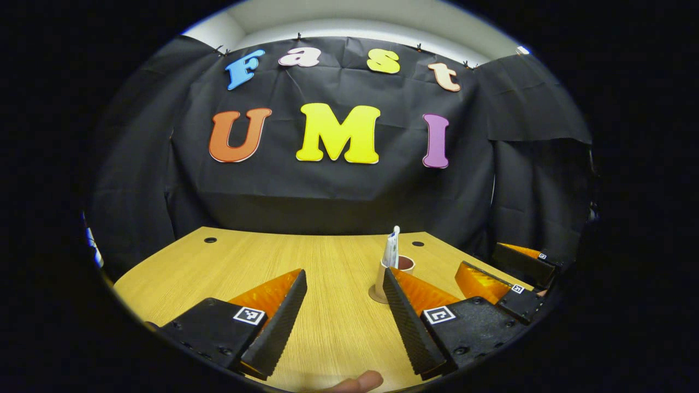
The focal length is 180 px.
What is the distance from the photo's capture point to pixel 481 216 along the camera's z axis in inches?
23.23

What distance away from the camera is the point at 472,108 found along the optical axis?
1.675 ft

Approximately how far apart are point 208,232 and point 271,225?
20.4cm

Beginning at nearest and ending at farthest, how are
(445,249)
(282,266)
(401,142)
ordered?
(282,266) → (445,249) → (401,142)

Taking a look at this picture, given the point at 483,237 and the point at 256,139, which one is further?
the point at 483,237

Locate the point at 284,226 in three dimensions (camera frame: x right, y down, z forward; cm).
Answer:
(-17.4, 8.1, 46.4)

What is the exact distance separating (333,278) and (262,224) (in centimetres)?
28.1

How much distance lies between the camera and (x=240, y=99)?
0.385 m

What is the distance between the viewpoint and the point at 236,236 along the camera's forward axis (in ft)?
1.324

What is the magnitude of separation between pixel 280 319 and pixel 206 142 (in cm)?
57.1

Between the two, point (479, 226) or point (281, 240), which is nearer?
point (281, 240)

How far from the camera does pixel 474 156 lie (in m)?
0.549

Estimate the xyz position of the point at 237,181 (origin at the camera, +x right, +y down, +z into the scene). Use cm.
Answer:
(-30.2, -6.1, 41.4)

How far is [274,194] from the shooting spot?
44.2cm

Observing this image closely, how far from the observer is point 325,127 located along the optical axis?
453 millimetres

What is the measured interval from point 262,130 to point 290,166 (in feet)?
0.507

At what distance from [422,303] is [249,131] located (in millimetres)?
552

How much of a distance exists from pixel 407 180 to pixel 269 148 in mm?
420

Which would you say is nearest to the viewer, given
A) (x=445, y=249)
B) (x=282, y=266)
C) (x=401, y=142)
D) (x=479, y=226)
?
(x=282, y=266)

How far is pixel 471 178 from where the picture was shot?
56.2 cm

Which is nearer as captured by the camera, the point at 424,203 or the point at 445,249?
the point at 445,249

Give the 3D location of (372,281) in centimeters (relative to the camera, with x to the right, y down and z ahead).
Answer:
(4.7, 16.9, 28.6)

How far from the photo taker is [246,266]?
0.278 meters
